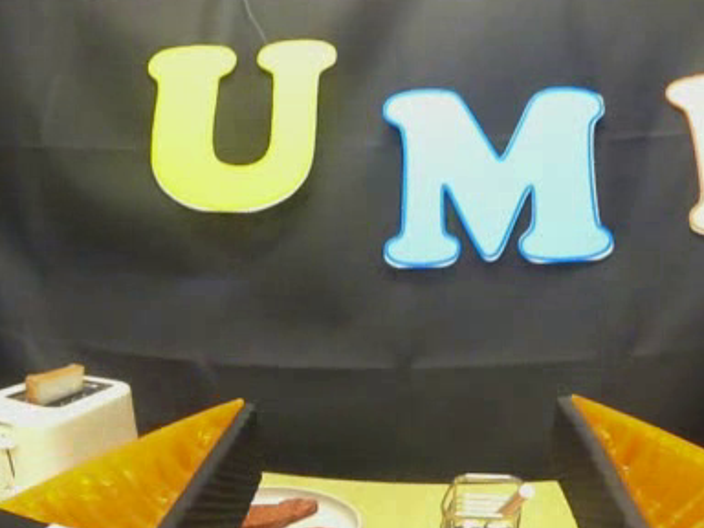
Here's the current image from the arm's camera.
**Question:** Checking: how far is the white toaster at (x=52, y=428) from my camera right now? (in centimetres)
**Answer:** 57.5 centimetres.

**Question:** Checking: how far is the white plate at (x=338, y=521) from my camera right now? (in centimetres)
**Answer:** 60.5 centimetres.

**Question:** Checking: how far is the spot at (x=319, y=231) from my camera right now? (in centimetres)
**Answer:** 86.0 centimetres.

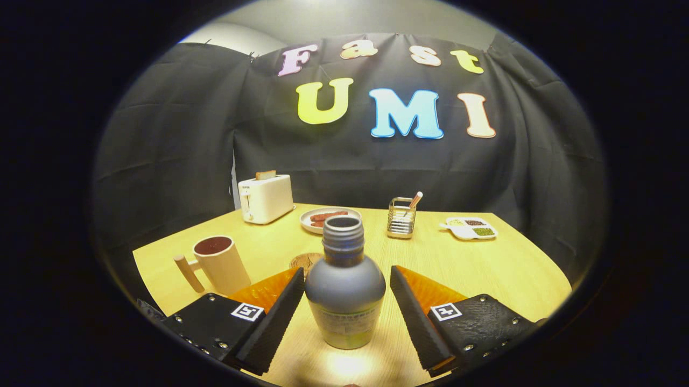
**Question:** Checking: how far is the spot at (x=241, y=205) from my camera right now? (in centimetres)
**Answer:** 55.6 centimetres.

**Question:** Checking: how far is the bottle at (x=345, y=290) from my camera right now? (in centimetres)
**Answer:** 10.0 centimetres.

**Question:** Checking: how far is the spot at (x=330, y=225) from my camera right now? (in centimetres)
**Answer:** 11.4 centimetres.

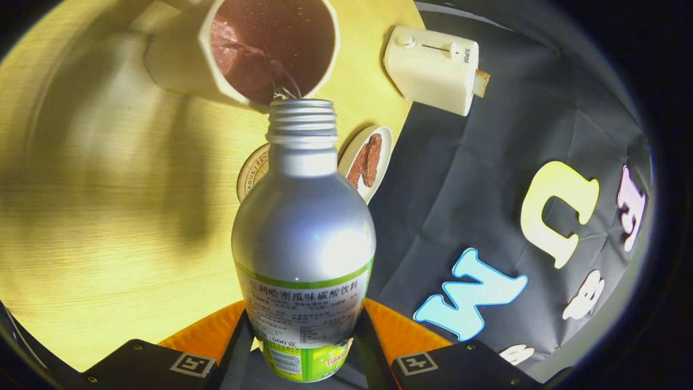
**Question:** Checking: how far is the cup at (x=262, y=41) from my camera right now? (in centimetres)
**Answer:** 13.1 centimetres.

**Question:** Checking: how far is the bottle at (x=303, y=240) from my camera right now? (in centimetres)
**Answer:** 7.5 centimetres.

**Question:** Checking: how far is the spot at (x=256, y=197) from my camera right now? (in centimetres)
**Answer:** 8.4 centimetres.

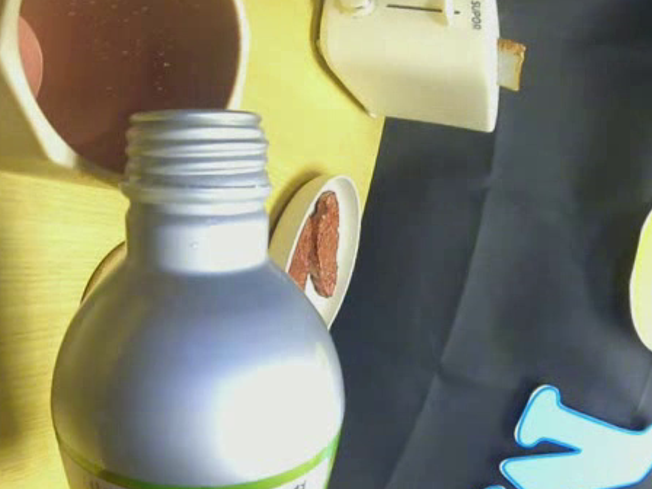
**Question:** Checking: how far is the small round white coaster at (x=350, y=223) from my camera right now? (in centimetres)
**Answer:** 56.1 centimetres.

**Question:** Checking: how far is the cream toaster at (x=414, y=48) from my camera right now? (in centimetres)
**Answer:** 39.5 centimetres.

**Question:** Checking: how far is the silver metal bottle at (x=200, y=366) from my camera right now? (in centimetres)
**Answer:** 7.3 centimetres.

